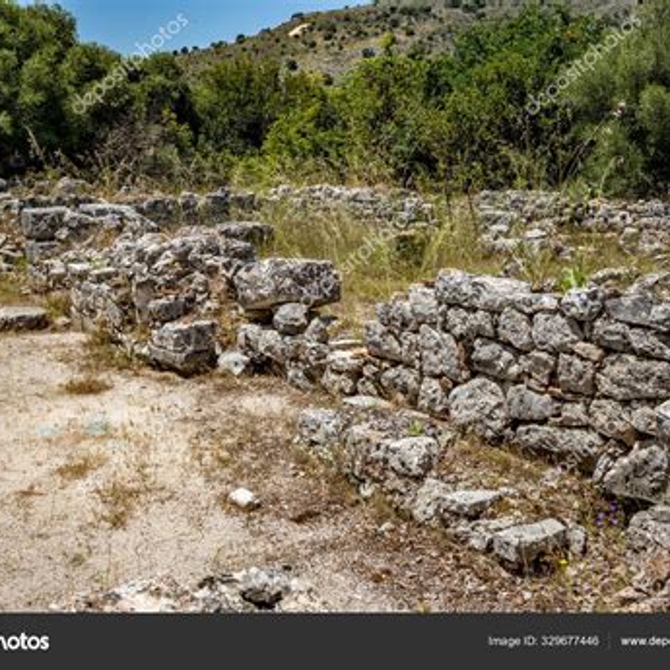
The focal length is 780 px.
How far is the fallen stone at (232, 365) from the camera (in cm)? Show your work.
Edges: (217, 365), (252, 365)
Real span: about 35.3 cm
Apparent span = 252 - 217 = 35 px
Depth = focal length * real span / apparent span = 780 * 35.3 / 35 = 786.7 cm
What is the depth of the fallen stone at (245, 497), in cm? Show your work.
Edges: (229, 492), (259, 505)
Real span: about 21.4 cm
Apparent span = sqrt((259 - 229)^2 + (505 - 492)^2) = 33 px
Depth = focal length * real span / apparent span = 780 * 21.4 / 33 = 505.8 cm
